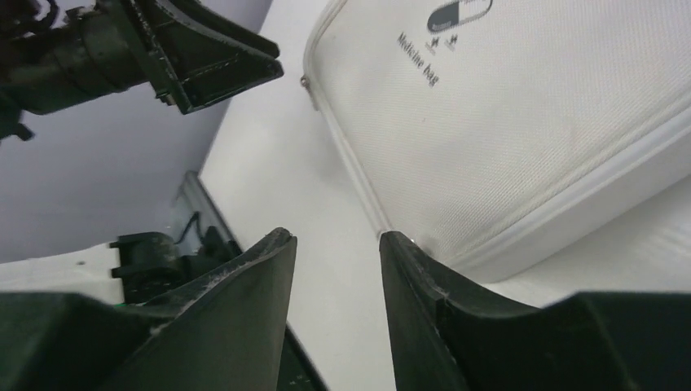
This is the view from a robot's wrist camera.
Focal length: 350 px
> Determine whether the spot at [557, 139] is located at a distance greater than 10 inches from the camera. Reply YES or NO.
NO
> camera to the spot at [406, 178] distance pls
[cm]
roughly 21.4 centimeters
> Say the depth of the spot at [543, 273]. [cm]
roughly 23.6 centimeters
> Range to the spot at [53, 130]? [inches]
roughly 22.5 inches
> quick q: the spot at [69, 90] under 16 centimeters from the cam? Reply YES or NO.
NO
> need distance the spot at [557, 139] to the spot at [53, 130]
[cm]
roughly 71.3 centimeters
